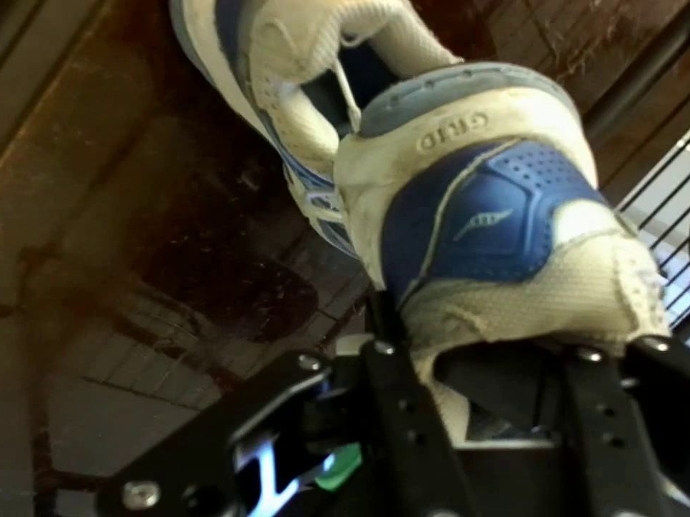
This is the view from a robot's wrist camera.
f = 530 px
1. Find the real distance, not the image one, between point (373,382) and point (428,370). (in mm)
Around 34 millimeters.
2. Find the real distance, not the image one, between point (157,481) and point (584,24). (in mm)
Around 438 millimeters.
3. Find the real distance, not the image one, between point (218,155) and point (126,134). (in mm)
Around 55 millimeters.
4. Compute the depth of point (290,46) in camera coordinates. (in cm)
Around 19.7 centimeters.
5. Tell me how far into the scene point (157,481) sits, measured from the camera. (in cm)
Around 8.4 centimeters.
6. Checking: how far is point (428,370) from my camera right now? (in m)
Around 0.140 meters.
